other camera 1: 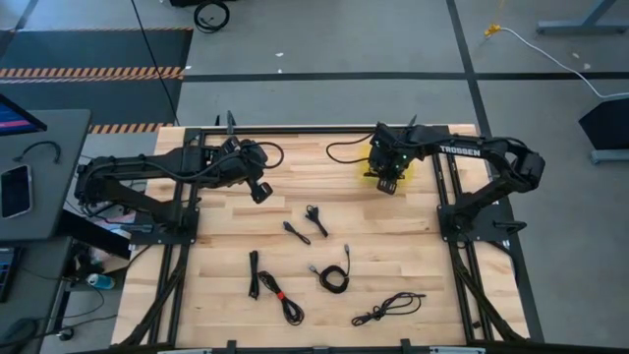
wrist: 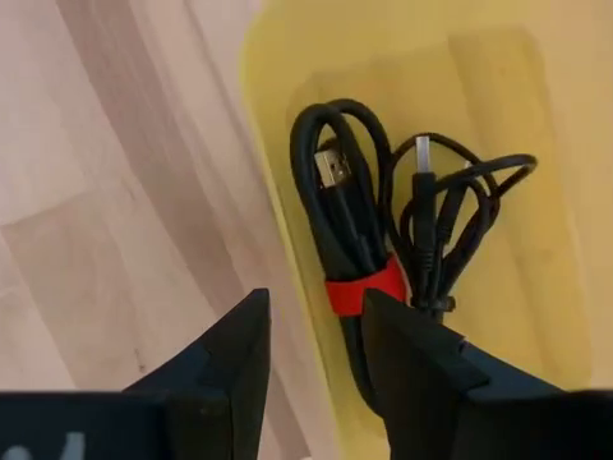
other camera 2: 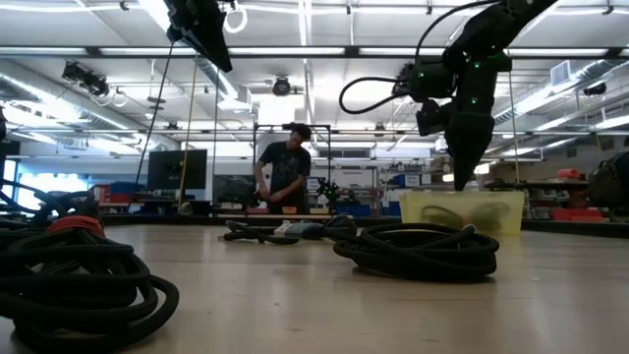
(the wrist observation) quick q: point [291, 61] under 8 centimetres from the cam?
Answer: no
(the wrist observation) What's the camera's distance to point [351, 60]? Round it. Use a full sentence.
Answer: From where the picture was taken, point [351, 60] is about 18 centimetres away.
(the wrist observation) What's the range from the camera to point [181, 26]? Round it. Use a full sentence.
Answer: The depth of point [181, 26] is 17 centimetres.
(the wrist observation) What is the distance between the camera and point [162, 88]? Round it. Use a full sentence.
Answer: The distance from the camera to point [162, 88] is 18 centimetres.
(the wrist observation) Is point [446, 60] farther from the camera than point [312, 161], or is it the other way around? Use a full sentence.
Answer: Comparing how far point [446, 60] and point [312, 161] are from the camera, the farther is point [446, 60].
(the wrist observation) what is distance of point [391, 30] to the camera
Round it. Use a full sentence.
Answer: The camera is separated from point [391, 30] by 18 centimetres.
